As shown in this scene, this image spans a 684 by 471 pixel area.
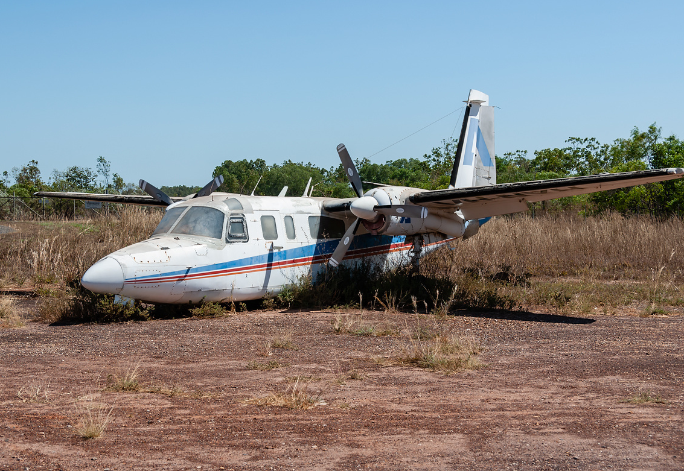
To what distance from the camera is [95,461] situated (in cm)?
425

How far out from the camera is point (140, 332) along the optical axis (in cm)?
1003

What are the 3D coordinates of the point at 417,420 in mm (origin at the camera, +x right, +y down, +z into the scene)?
(694, 1698, 5336)

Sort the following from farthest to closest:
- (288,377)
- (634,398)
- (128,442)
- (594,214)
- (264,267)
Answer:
1. (594,214)
2. (264,267)
3. (288,377)
4. (634,398)
5. (128,442)

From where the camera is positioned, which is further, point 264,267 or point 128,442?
point 264,267

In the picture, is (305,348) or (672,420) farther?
(305,348)

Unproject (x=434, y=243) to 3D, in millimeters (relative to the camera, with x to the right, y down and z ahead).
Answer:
(2625, 221, 16376)

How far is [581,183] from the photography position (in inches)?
470

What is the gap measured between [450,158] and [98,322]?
35.7 meters

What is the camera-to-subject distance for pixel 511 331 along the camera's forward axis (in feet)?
34.0

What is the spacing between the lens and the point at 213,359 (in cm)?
812

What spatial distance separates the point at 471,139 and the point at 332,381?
12.3 metres

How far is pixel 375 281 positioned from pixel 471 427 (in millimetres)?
9731

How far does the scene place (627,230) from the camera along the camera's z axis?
2179cm

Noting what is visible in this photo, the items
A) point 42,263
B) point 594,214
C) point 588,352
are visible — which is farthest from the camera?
point 594,214

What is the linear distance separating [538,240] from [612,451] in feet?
60.0

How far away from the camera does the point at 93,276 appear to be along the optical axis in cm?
1013

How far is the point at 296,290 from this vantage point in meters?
13.3

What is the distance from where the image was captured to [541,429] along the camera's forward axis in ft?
16.2

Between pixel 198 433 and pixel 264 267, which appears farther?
pixel 264 267

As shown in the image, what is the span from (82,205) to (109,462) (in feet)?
125

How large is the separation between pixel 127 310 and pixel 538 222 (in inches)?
753

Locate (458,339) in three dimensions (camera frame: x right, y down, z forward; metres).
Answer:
(1.80, 1.62, 8.98)
